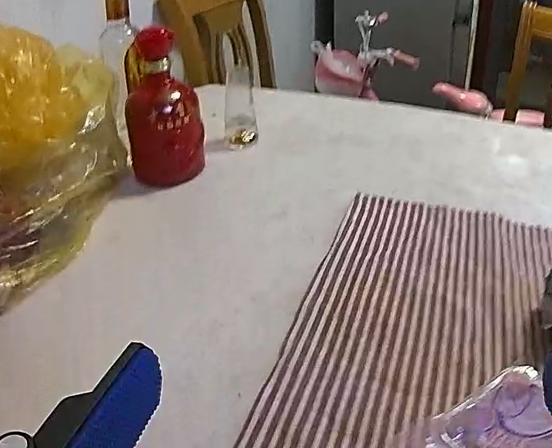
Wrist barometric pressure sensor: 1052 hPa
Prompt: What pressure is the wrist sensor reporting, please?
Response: It reads 1052 hPa.

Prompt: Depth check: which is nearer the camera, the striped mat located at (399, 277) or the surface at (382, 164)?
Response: The striped mat located at (399, 277)

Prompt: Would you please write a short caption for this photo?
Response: A pale tabletop holds a red bottle, a yellow plastic bag and a striped cloth, with a pink bicycle in the background.

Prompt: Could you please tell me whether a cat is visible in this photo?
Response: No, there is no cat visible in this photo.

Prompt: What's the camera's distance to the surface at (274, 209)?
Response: About 21.3 in

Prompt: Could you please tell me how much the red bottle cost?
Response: I'm sorry, but the photo doesn't show what the red bottle cost.

